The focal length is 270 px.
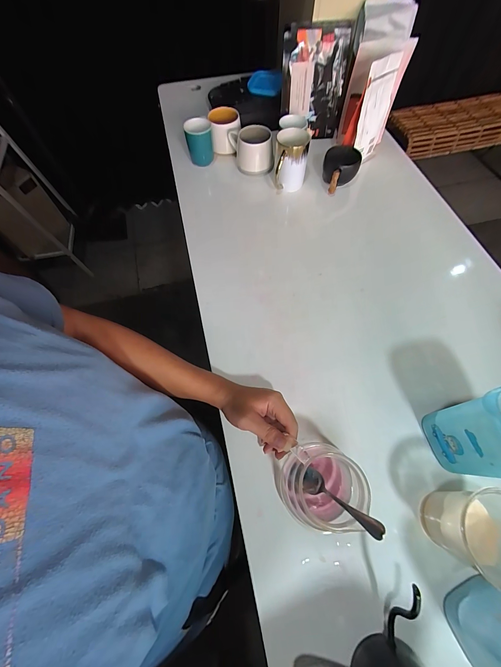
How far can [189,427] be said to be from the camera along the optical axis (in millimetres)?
334

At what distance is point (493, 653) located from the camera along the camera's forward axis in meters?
0.257

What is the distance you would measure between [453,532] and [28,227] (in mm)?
1812

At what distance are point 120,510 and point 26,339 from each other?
142 mm

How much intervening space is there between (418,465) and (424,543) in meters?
0.093

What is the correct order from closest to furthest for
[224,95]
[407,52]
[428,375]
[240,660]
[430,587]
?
[430,587], [428,375], [407,52], [224,95], [240,660]

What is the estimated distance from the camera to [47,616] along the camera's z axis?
0.136m

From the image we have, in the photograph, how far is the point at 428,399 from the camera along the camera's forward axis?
430 millimetres

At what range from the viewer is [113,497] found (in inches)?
7.84

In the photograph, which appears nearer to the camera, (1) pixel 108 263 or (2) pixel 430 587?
(2) pixel 430 587

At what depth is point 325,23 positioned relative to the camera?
1.903ft

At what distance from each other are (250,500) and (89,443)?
271 millimetres

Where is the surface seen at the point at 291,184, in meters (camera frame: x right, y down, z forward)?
(0.094, -0.346, 0.625)

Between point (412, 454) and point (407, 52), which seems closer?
point (412, 454)

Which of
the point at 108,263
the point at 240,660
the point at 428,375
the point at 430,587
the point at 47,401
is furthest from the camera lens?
the point at 108,263

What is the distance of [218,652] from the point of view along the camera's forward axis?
90.8 cm

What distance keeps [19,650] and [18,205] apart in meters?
1.623

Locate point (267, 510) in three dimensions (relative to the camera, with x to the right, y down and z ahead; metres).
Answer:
(0.024, 0.246, 0.372)

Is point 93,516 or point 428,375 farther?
point 428,375

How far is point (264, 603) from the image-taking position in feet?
1.068

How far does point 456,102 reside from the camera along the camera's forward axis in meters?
1.704

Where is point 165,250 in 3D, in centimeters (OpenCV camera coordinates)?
(-60.8, -59.5, 193.6)

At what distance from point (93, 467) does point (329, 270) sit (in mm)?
500
